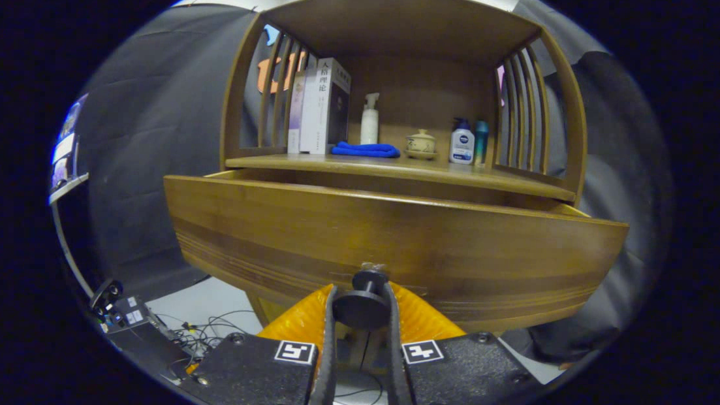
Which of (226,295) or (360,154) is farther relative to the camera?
(226,295)

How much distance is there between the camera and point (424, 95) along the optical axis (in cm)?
49.2

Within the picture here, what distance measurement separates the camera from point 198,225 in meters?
0.176

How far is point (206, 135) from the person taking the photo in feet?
2.774

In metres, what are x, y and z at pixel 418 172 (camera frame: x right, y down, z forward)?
(0.064, -0.037, 0.223)

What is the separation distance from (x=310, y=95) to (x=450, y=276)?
46.6cm

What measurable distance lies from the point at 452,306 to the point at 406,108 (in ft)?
1.807

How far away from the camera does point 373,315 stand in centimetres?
10.0

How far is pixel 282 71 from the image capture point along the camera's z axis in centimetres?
36.3

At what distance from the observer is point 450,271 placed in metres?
0.125

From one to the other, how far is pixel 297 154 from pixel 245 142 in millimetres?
857

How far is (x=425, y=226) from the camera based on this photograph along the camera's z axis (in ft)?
0.399

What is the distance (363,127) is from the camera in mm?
518

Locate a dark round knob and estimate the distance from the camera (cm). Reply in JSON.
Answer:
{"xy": [364, 306], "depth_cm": 10.1}

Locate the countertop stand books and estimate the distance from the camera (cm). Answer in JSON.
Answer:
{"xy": [322, 106], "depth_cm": 40.5}

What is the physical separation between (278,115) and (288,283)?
1.318ft

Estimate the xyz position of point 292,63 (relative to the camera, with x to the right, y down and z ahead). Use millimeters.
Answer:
(-176, -410, 399)

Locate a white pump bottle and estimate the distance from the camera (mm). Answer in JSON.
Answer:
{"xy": [369, 119], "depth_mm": 504}

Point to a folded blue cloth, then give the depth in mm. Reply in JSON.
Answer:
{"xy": [364, 149], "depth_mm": 435}

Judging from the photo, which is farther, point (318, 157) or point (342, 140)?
point (342, 140)

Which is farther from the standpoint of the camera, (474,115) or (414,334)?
(474,115)

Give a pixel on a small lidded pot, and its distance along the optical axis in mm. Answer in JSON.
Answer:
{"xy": [422, 144], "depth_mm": 465}
